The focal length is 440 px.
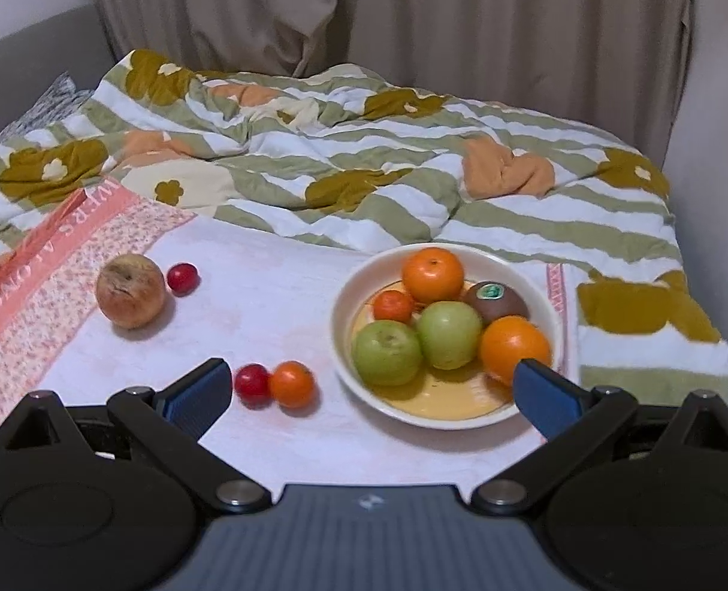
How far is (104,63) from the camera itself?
56.35 inches

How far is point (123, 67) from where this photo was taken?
1078 millimetres

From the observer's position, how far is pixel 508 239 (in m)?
0.794

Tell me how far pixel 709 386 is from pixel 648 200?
0.554 metres

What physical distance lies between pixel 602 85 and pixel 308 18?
972 mm

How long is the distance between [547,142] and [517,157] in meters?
0.191

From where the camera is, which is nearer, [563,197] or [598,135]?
[563,197]

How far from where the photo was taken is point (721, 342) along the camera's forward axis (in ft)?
1.521

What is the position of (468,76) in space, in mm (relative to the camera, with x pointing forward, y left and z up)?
(1321, -345, 715)

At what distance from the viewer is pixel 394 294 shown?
1.267 ft

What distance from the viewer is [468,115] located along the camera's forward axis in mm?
1128

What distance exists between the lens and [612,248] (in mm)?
744

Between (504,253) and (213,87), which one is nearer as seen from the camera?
(504,253)

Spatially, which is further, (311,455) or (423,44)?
(423,44)

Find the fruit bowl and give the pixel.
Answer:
[342, 330]

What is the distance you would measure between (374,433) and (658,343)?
399 mm

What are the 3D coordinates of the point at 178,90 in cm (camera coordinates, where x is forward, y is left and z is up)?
(106.6, 51.8, 55.8)

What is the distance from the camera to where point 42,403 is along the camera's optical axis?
0.076 meters
